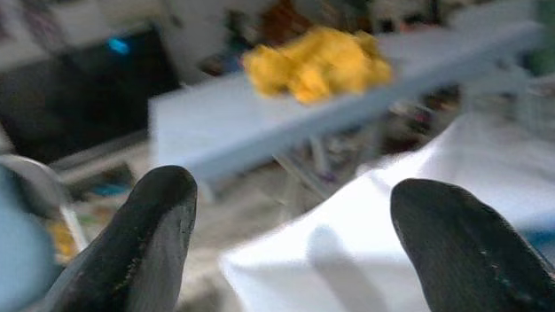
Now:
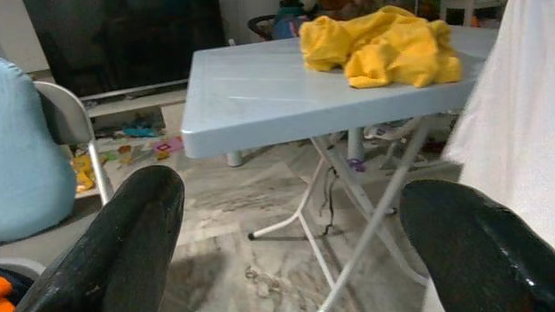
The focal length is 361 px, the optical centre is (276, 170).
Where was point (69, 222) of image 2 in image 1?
hidden
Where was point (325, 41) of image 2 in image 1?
[268, 67]
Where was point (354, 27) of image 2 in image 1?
[290, 51]
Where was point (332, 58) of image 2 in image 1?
[277, 81]
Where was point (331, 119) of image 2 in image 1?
[286, 134]
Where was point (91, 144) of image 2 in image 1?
[64, 208]
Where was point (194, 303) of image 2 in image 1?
out of view
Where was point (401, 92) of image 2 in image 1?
[342, 99]
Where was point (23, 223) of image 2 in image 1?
[8, 300]
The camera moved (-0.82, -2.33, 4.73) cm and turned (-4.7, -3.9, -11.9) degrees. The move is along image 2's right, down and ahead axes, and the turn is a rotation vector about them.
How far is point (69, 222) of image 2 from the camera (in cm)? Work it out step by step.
Match in image 1: hidden, so can't triangulate
Depth by eye ≈ 90.7 cm
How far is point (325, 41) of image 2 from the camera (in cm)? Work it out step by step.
Match in image 1: (268, 67)
Lens distortion: small
Without the rotation = (268, 67) rotated by (4.7, 3.9, 11.9) degrees = (318, 37)
Shift in x = 318 - 325 = -7 px, too small to triangulate
Depth by eye ≈ 67.3 cm
